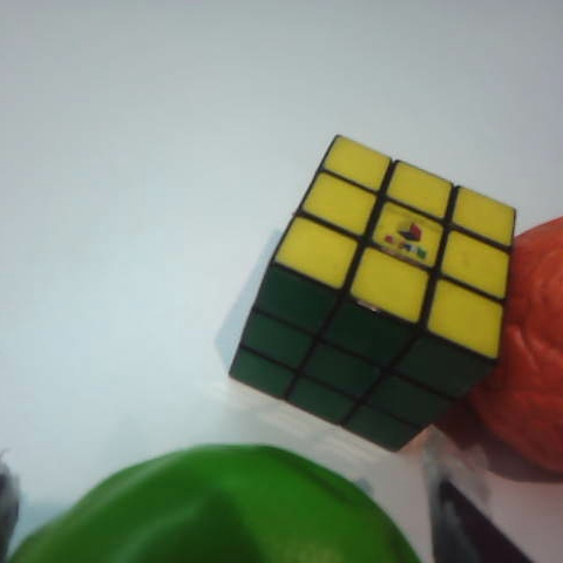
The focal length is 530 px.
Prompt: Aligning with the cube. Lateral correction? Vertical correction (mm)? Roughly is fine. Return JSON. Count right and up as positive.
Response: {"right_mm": 33, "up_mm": 10}

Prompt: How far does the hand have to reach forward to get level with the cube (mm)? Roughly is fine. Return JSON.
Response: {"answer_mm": 39}

